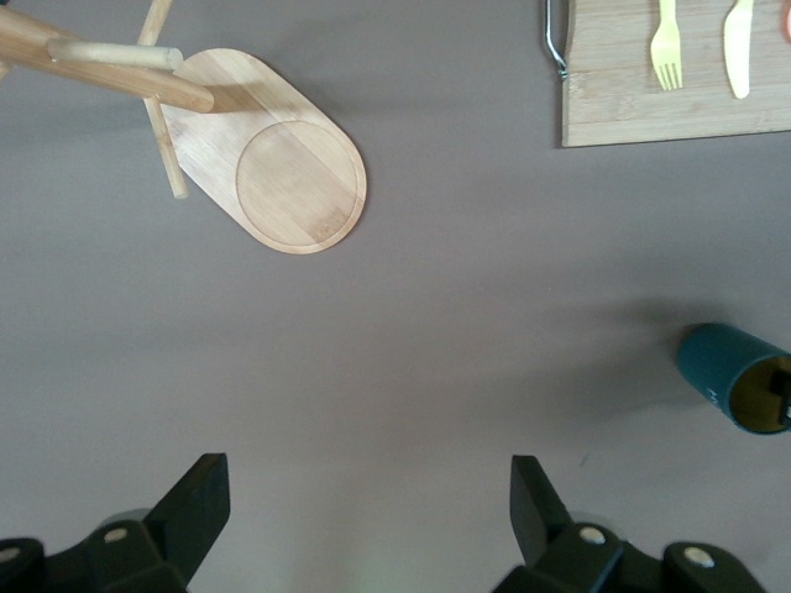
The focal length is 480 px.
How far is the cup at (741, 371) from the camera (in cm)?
46.8
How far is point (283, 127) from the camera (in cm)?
45.9
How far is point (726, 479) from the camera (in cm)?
58.1
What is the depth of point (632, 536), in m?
0.603
